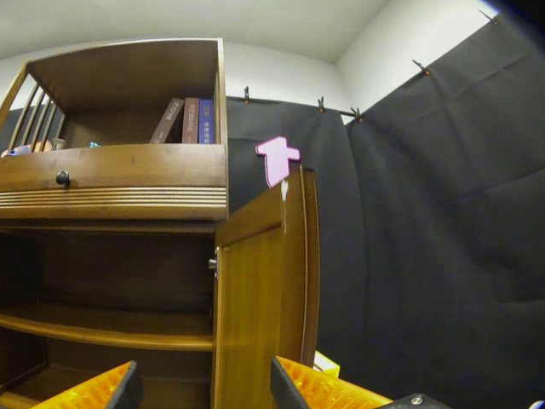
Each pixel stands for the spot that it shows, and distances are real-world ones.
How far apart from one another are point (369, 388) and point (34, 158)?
1.434 metres

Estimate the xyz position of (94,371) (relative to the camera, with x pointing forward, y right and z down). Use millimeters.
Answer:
(568, -530, 600)

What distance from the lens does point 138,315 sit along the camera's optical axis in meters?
0.563

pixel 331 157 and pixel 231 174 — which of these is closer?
pixel 231 174

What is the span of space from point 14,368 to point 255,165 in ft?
3.811

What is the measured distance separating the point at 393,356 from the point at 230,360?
2.856ft

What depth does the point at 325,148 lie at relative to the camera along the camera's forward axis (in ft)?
4.114

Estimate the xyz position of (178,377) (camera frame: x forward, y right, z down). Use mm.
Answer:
(656, -262, 615)

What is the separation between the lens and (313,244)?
0.174 m

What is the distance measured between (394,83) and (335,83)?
2.562 ft

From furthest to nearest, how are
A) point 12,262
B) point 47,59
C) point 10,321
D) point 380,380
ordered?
point 380,380 > point 47,59 > point 12,262 > point 10,321

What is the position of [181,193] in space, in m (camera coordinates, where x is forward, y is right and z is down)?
(0.432, -0.149, -0.022)

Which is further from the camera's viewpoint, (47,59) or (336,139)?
(336,139)

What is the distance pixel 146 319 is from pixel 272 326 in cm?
49.3

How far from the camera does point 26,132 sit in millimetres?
529

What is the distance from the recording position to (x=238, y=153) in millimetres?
1090

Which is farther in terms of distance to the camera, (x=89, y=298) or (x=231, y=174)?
(x=231, y=174)

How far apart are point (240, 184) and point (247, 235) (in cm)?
78.3

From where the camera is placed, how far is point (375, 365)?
2.964ft

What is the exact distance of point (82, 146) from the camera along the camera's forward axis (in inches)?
30.09

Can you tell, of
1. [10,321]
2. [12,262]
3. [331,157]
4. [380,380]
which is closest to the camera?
[10,321]

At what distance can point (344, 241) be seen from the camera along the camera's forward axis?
1120 mm

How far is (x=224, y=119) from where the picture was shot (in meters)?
0.525
